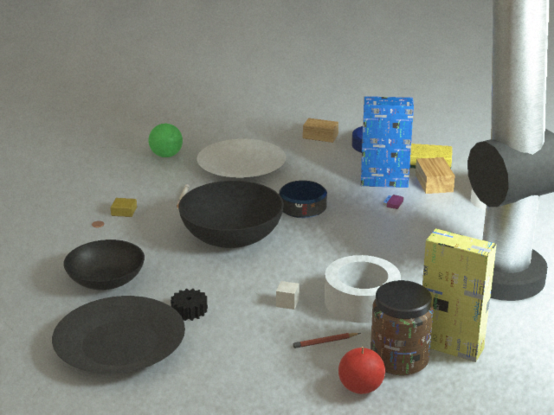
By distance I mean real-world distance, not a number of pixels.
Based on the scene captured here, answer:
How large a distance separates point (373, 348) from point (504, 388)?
7.13 inches

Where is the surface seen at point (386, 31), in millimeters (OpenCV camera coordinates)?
(287, -462, 2625)

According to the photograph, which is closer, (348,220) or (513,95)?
(513,95)

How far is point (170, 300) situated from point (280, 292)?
0.164m

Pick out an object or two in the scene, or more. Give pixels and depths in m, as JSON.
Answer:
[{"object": "cube", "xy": [287, 295], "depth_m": 1.491}, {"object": "ball", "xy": [165, 140], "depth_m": 1.920}]

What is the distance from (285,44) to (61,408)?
1440 mm

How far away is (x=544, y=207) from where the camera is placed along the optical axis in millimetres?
1780

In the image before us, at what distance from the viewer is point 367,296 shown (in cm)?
144.7

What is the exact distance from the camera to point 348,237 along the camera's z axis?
1689 mm

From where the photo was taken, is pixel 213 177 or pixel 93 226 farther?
pixel 213 177

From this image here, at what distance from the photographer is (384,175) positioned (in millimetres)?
1837

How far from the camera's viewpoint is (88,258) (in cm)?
160.1

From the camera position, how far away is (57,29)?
264.6 centimetres

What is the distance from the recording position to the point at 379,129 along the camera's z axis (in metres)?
1.794

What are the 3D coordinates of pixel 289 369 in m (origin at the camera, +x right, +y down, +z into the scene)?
(0.017, 0.223, 1.374)

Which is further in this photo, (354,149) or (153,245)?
(354,149)

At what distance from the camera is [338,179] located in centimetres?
187.7

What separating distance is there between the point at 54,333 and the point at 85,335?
4.6cm
